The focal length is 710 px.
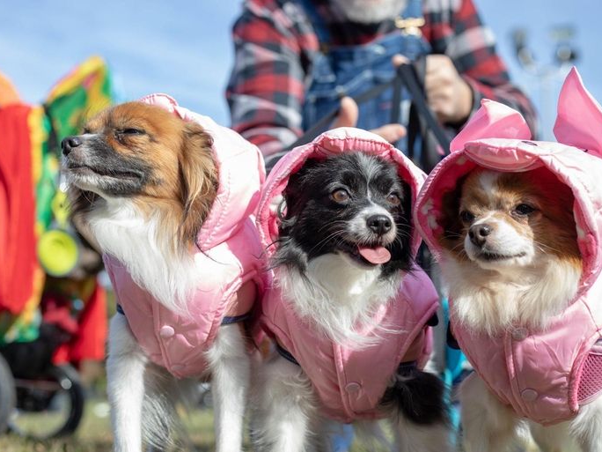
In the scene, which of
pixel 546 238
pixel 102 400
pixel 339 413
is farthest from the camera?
pixel 102 400

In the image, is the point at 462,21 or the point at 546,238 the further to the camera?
the point at 462,21

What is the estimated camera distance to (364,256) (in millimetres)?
2640

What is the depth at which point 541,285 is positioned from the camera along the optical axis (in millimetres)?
2456

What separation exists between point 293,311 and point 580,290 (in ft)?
3.44

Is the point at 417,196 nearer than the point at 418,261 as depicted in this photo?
Yes

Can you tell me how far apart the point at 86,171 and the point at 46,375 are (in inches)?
127

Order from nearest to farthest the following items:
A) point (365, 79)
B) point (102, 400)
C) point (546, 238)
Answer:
point (546, 238) < point (365, 79) < point (102, 400)

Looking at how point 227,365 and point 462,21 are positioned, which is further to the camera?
point 462,21

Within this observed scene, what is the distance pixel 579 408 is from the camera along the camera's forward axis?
8.17 ft

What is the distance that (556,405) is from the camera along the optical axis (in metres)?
2.48

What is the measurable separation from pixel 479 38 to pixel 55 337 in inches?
147

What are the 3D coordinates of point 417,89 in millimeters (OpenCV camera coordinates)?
(575, -673, 3505)

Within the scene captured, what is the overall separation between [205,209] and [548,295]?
136 centimetres

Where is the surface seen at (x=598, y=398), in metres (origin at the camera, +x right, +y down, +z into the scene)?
(1.03, 0.60, 2.46)

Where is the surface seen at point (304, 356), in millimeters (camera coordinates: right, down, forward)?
(12, 511, 2791)

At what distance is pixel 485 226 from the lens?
2.38 meters

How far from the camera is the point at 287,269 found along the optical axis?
2791 mm

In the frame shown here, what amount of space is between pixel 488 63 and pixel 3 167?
3513 mm

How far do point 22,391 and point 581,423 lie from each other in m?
4.37

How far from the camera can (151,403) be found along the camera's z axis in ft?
10.3

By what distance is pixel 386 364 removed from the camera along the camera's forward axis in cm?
277

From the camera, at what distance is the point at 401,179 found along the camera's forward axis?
285 centimetres
